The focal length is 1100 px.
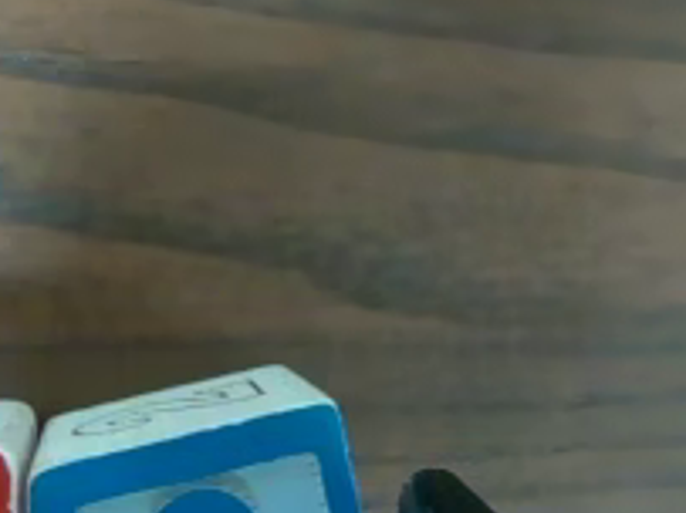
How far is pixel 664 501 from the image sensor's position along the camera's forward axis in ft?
0.469

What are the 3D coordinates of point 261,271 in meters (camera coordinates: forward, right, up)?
(0.132, -0.010, -0.002)

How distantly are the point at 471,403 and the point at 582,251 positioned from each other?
2.3cm

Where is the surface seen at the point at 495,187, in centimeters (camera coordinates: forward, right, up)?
(13.8, 1.8, 0.9)

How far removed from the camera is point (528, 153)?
0.455ft

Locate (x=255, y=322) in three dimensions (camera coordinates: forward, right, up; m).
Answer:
(0.132, -0.011, -0.008)

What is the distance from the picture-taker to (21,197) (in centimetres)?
12.5

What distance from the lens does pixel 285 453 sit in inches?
4.01

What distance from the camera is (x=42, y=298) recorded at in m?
0.126

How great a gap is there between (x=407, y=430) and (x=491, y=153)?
0.035 meters

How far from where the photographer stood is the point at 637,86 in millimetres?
142

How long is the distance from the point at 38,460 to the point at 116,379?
0.087 ft

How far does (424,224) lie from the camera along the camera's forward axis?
0.446ft

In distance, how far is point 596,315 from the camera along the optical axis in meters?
0.141

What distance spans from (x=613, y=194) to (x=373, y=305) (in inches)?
1.30

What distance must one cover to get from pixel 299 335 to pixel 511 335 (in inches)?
1.02

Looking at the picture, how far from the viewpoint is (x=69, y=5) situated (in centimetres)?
12.6
